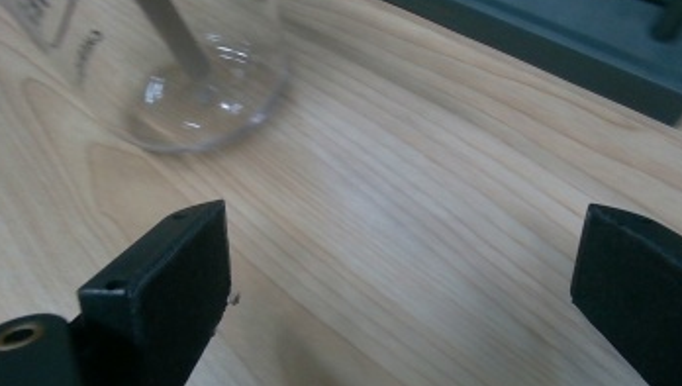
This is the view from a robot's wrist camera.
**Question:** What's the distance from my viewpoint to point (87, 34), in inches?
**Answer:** approx. 5.3 in

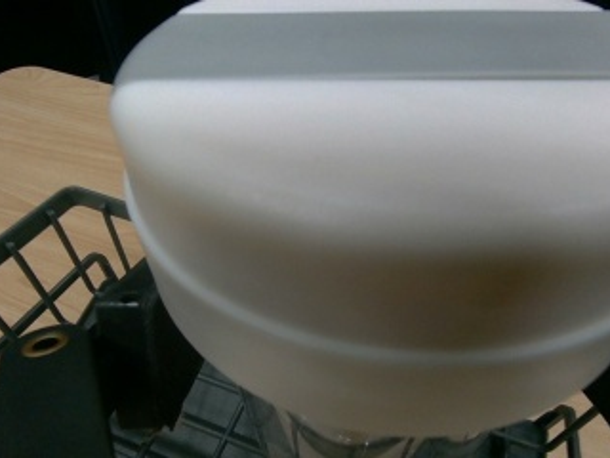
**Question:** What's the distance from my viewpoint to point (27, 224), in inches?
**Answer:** approx. 6.8 in

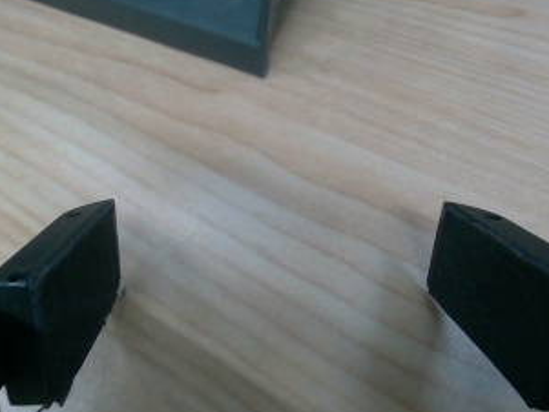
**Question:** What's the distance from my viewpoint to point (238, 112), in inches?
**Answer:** approx. 5.2 in

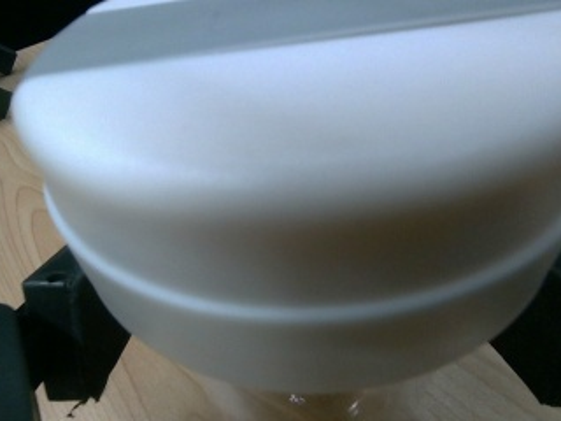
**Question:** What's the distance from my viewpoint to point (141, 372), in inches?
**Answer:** approx. 5.4 in

